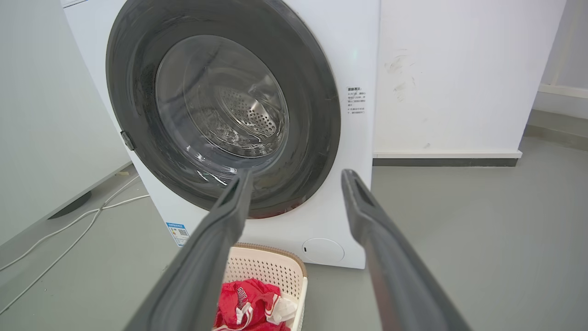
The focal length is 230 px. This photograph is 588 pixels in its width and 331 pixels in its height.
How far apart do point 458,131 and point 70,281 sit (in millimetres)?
1588

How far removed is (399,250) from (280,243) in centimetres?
60.9

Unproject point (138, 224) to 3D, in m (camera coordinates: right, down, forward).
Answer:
(-0.661, 0.267, 0.961)

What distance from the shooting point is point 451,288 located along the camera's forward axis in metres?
0.571

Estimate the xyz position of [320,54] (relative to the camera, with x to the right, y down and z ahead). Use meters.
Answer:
(0.042, -0.157, 0.329)

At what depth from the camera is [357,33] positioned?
34.2 centimetres

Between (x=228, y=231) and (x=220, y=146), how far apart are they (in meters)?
0.523

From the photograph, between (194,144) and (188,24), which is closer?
(188,24)

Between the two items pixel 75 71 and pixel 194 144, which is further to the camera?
pixel 75 71

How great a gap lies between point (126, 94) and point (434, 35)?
0.988 meters

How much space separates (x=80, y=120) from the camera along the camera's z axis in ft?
3.518

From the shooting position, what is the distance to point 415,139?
100.7 centimetres

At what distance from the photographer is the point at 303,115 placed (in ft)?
1.311

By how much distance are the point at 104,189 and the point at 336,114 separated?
57.45 inches

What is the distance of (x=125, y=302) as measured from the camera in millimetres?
654

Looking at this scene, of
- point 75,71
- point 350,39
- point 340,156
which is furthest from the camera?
point 75,71

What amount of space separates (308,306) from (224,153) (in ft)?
1.487

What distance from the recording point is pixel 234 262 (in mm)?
622

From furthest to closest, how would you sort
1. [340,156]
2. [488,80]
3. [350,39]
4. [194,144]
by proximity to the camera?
1. [488,80]
2. [194,144]
3. [340,156]
4. [350,39]

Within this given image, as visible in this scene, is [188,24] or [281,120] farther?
[281,120]

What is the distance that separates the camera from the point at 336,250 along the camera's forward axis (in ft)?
1.977

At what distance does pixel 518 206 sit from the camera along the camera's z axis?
773 millimetres

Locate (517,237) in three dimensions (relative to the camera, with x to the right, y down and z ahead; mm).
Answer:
(706, 235, 672)
